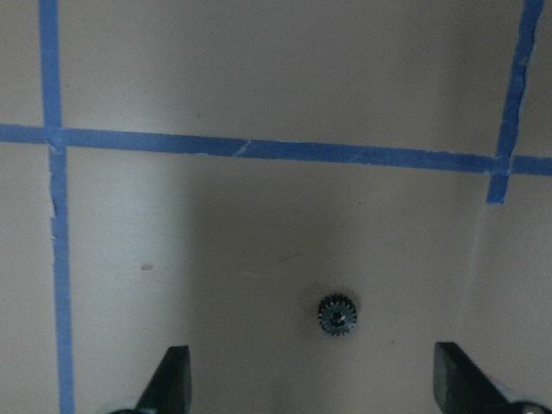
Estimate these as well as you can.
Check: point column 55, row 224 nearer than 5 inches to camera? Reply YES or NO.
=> NO
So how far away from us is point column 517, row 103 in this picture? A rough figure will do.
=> 8 inches
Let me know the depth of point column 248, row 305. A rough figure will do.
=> 9 inches
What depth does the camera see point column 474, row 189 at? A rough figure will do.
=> 8 inches
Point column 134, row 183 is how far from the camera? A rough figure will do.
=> 9 inches
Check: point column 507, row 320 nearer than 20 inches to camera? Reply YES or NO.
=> YES
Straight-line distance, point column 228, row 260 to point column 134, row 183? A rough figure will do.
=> 3 inches
